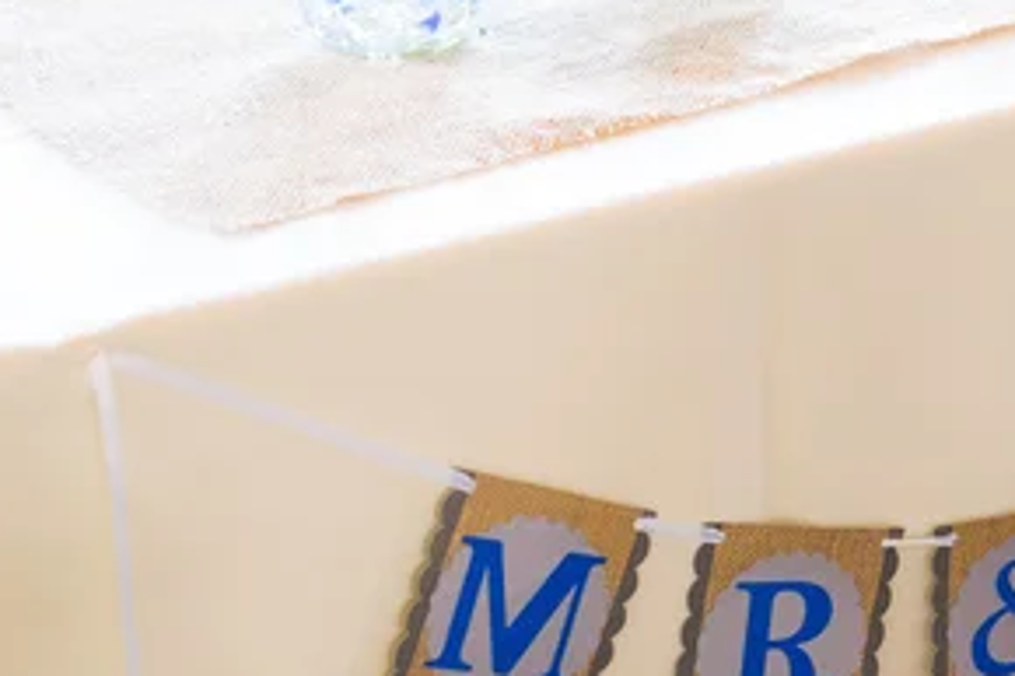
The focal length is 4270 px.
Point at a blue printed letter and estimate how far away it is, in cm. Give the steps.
Location: (526, 618)
Edges: (428, 667), (603, 565)
Span in pixels = √((603 - 428)² + (667 - 565)²) = 203 px
True span ≈ 9.4 cm
Depth = focal length × true span / span in pixels = 4270 × 9.4 / 203 = 197.7 cm
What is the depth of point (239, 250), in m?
1.87
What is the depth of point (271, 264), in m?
1.86
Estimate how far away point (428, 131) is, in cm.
196.9
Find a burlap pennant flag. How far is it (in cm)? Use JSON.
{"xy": [509, 635], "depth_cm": 196.9}
